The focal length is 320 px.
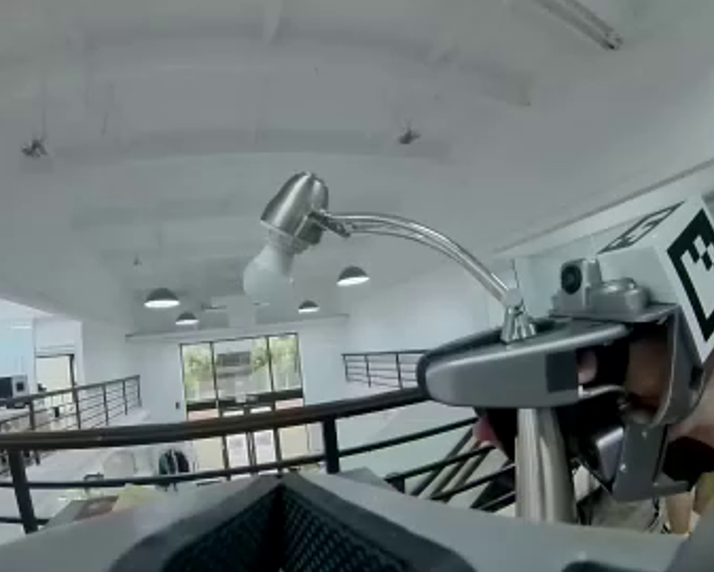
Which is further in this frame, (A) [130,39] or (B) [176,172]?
(B) [176,172]

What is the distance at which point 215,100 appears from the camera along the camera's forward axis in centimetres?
276.7

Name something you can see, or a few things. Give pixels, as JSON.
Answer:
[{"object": "lamp", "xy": [299, 208]}]

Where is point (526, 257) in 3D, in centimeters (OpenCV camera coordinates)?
(311.7, -54.9, 587.1)

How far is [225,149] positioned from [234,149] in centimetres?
10.0

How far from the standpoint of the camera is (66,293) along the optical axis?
3.59 metres

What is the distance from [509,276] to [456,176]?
214.9 cm

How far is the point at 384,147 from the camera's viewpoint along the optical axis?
13.714 ft

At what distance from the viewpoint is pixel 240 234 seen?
17.620 feet

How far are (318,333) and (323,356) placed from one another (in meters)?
0.60

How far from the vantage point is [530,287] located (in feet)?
18.65

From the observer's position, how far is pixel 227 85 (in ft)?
8.71

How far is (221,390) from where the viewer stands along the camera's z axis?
6.84 meters

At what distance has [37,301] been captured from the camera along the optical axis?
2836 millimetres

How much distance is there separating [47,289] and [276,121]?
381.8cm

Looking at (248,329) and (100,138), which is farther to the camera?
(248,329)

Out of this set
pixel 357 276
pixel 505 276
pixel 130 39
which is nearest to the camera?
pixel 130 39

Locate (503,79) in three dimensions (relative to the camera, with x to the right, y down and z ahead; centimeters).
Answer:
(166.7, -221.7, 322.4)
